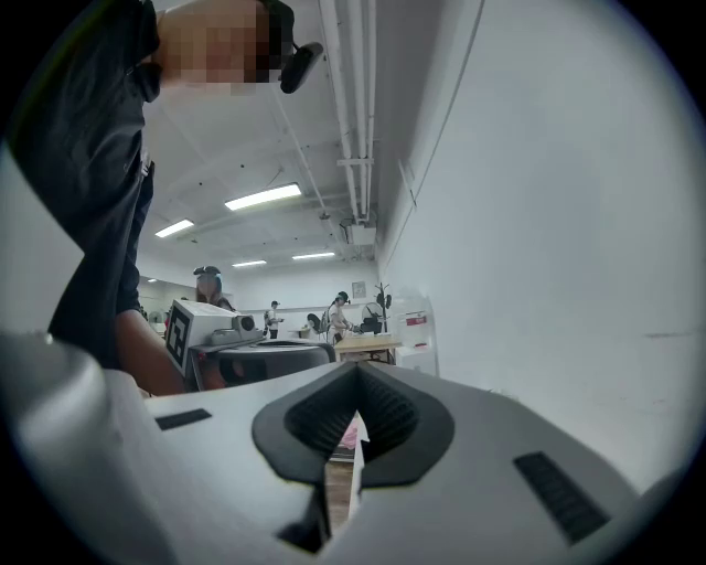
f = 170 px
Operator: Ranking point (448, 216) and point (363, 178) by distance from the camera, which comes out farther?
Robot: Point (363, 178)
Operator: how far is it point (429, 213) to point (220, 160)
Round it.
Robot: 3.2m
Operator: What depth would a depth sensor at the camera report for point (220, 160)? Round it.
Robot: 1.9m
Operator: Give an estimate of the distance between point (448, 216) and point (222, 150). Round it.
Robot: 3.1m
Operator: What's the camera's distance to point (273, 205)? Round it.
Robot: 3.2m
